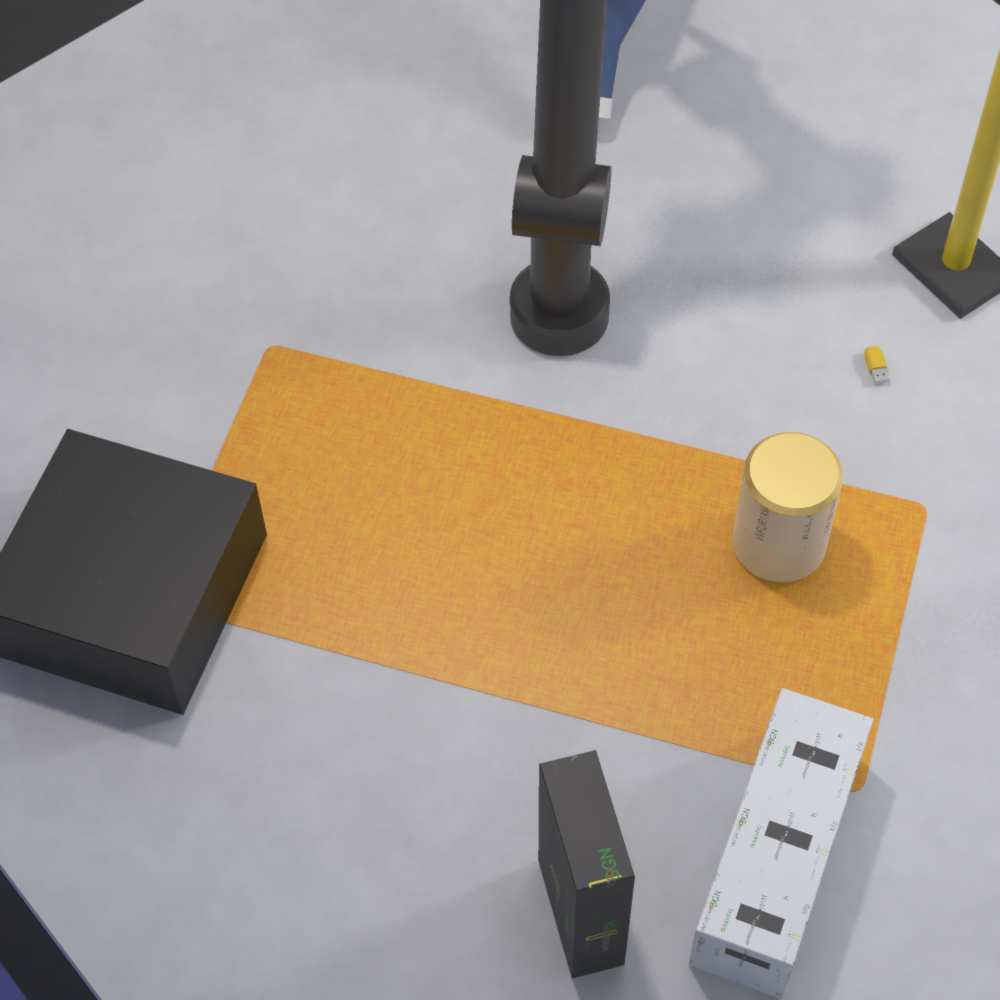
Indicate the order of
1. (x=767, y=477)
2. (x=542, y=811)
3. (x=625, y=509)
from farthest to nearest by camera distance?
(x=625, y=509), (x=767, y=477), (x=542, y=811)

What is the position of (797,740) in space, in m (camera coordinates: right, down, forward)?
(0.212, 0.171, 1.466)

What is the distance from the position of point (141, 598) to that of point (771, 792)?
48.1 cm

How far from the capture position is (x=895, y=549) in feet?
5.346

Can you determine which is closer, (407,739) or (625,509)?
(407,739)

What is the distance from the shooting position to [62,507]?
1.567 meters

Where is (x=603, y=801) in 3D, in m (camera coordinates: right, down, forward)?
(0.067, 0.195, 1.336)

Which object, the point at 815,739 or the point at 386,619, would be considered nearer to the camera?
the point at 815,739

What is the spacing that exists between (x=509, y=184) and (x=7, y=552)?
1.871 ft

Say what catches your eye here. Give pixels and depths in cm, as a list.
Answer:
- can [786, 506]: 152.3 cm

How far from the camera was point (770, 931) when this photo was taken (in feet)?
4.570

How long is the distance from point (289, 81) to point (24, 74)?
9.70 inches

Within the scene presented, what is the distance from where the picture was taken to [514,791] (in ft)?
5.011

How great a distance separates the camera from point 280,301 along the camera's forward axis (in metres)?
1.766

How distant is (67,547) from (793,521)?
0.544m

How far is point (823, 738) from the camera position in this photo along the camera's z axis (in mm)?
1467

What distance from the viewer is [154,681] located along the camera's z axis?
4.999 feet

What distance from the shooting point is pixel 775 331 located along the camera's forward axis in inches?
68.61
